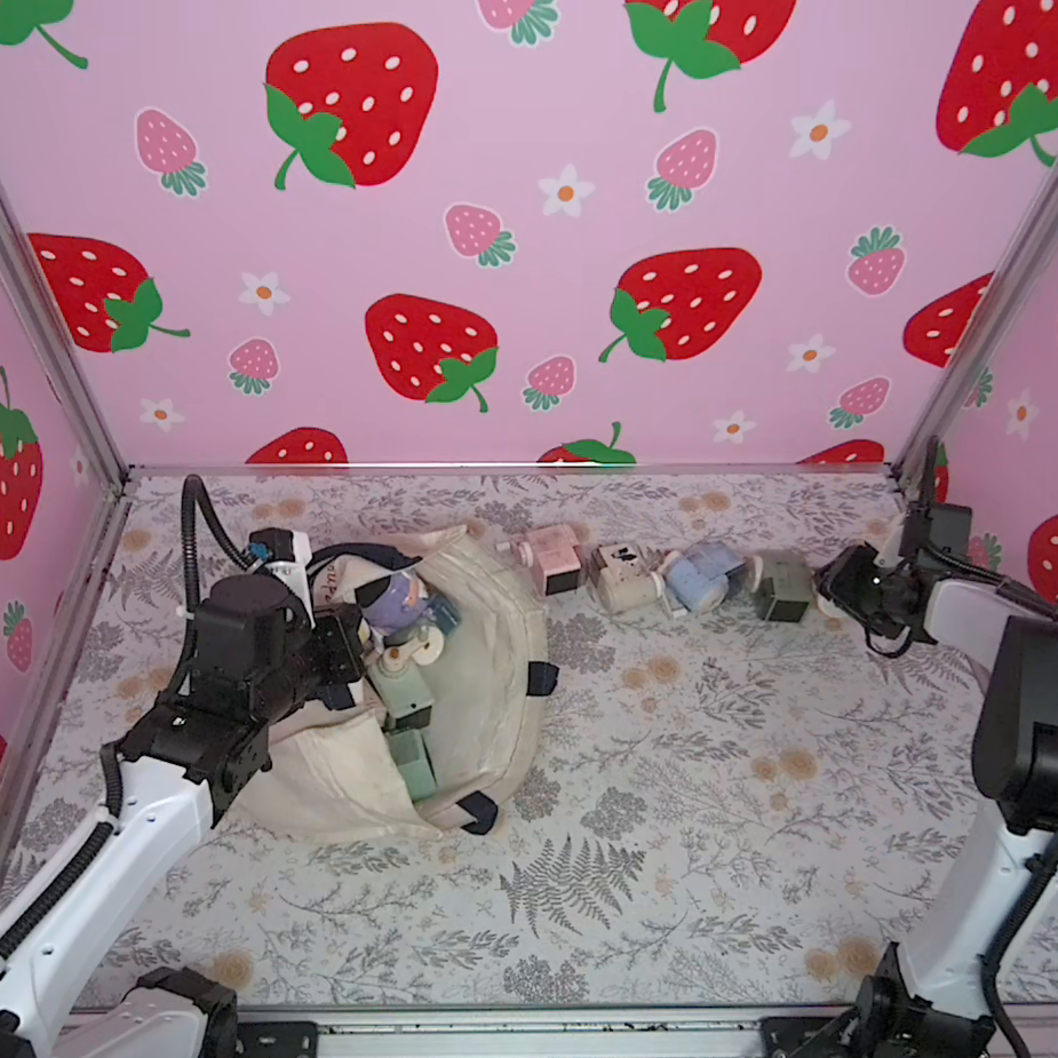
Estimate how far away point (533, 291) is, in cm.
105.5
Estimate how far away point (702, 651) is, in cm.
104.0
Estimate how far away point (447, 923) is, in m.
0.840
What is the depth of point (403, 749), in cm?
88.1
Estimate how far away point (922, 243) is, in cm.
100.8
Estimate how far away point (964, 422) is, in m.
1.160
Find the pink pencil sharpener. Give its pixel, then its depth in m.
(555, 547), 1.076 m
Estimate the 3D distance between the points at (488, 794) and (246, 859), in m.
0.268
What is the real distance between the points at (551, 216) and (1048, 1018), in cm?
96.6
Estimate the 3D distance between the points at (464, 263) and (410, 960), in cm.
78.1
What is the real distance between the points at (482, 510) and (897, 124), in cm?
66.8
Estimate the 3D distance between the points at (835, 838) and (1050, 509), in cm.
45.5
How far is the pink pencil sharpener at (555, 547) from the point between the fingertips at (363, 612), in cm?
34.0
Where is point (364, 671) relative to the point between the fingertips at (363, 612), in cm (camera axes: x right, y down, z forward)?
1.3, 4.5, -9.6
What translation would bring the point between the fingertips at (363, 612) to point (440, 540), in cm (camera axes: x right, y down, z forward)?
7.5, -7.2, 5.5
